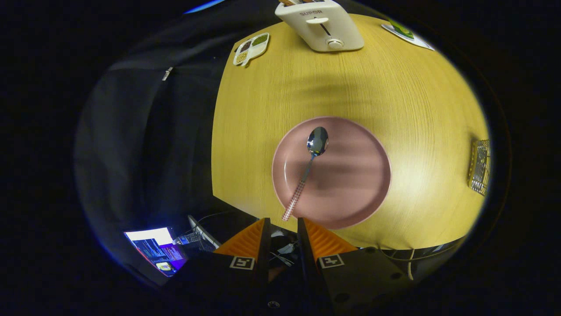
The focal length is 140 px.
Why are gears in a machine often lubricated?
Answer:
Lubrication reduces friction and wear between the gear teeth.
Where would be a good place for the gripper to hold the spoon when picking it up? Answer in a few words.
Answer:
By its handle
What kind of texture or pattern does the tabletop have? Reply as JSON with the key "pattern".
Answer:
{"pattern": "wood grain"}
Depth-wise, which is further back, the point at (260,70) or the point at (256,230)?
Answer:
The point at (260,70).
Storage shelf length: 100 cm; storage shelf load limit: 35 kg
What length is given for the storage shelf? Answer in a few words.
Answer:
100 cm
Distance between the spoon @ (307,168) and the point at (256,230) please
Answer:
17 cm
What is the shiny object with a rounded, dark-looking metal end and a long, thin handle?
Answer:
It is a spoon.
